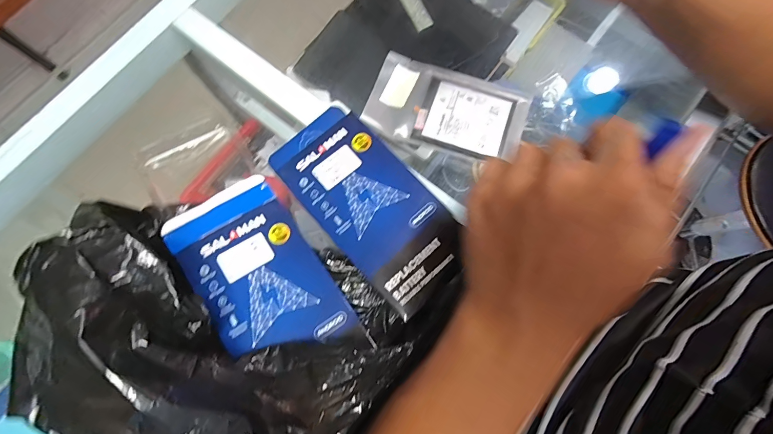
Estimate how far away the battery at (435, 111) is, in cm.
32.0
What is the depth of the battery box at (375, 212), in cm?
29.5
